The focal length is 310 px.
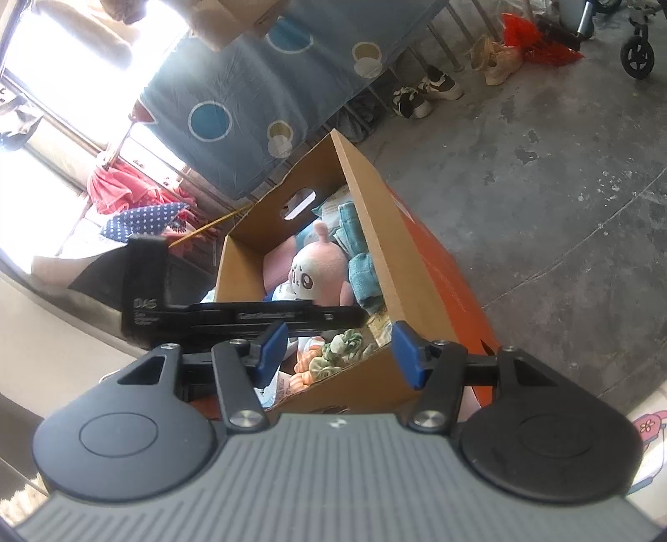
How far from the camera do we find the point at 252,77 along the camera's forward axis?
3.897 feet

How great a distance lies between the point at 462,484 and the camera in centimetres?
3.9

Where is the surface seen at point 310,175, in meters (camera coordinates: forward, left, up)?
(0.516, 0.051, 0.140)

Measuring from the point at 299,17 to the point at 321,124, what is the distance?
538 mm

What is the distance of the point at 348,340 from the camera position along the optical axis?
323mm

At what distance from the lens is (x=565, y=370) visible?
468 mm

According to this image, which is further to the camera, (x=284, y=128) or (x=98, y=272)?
(x=284, y=128)

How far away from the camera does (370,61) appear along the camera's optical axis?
3.882ft

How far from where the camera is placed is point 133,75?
1.16 m

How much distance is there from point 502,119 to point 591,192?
462mm

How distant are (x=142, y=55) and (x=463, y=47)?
1584 millimetres

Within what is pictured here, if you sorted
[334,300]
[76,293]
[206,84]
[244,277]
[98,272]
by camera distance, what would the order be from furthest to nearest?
[206,84]
[98,272]
[76,293]
[244,277]
[334,300]

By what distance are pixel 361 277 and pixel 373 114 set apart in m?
1.33

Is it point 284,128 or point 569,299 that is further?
point 284,128

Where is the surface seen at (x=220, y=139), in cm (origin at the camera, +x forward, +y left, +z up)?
(136.8, 58.6, 57.7)

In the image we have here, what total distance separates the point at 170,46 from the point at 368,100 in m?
1.01

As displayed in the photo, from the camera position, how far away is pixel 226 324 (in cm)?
20.0

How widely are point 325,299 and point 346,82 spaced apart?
1207 millimetres

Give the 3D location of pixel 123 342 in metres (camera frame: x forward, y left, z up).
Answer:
(0.729, 0.635, -0.247)

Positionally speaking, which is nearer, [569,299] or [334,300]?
[334,300]

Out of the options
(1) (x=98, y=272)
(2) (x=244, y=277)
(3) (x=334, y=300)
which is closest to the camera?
(3) (x=334, y=300)

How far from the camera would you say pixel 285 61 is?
115.5cm

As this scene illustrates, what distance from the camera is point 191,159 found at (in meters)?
1.40
